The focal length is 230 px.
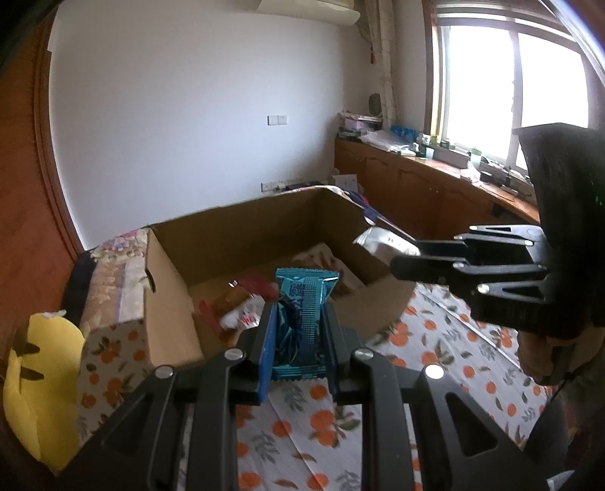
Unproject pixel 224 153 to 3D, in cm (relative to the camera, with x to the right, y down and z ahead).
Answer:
(-62.6, -80.0, 172.5)

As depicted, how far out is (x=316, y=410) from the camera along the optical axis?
0.211 m

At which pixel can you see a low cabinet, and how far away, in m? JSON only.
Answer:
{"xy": [426, 189], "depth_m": 1.352}

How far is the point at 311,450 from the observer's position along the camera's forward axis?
172mm

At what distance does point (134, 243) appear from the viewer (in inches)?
35.48

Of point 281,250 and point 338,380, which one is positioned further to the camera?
point 281,250

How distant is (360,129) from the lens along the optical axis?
181.6 centimetres

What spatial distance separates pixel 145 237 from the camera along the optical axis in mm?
948

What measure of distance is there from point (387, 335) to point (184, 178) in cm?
188.2

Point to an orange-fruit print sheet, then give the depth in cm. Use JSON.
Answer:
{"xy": [434, 340], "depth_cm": 27.8}

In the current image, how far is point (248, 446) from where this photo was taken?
17.1 centimetres

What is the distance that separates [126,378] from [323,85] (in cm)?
230.5

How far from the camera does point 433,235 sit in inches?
55.25

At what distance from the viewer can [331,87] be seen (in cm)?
175.8

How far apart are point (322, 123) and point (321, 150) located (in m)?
0.274

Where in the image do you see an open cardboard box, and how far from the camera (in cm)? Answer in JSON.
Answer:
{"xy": [170, 286], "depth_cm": 27.1}

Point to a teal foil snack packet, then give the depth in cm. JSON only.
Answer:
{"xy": [303, 320], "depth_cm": 11.2}

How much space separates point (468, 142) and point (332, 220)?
1783mm

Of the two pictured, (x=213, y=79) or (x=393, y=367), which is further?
(x=213, y=79)

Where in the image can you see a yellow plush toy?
(41, 381)

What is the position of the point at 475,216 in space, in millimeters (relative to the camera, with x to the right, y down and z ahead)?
(1026, -202, 1072)

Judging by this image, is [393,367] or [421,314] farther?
[421,314]
